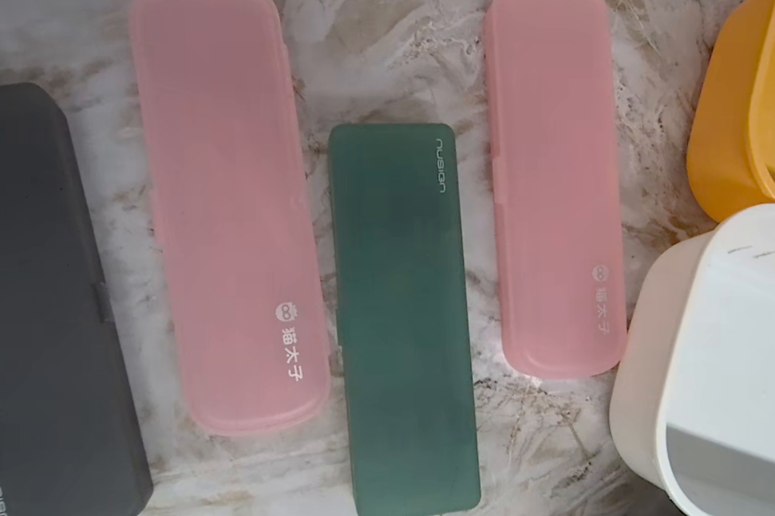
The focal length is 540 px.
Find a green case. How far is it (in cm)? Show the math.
Position in the image: (390, 162)
Edge pixels: (338, 326), (466, 316)
Size in the image = sqrt((466 - 338)^2 + (326 - 316)^2) = 128 px
Actual size: about 6.9 cm
Depth = focal length * actual size / size in the image = 540 * 6.9 / 128 = 29.1 cm
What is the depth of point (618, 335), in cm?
31.9
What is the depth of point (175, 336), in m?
0.28
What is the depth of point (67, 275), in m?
0.25
